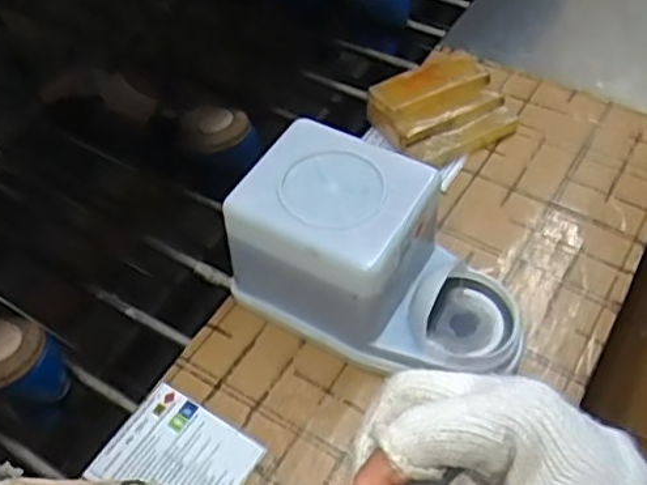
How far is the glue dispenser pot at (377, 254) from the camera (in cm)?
47.3
